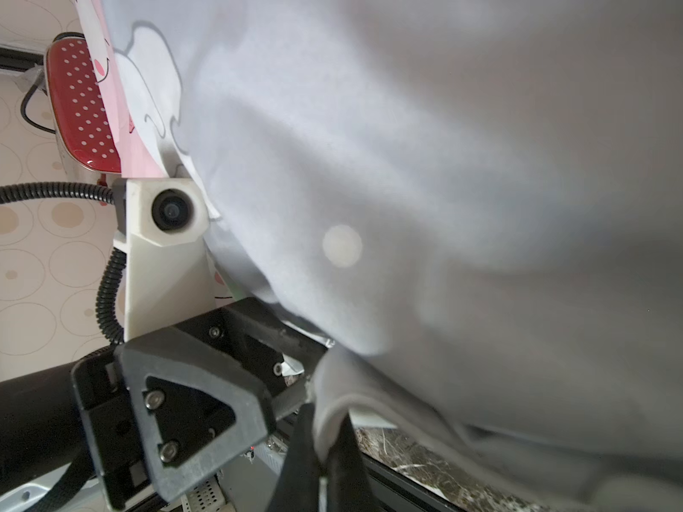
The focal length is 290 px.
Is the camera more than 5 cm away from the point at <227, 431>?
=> Yes
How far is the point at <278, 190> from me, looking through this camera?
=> 8.1 cm
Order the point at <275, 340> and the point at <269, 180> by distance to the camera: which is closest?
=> The point at <269, 180>
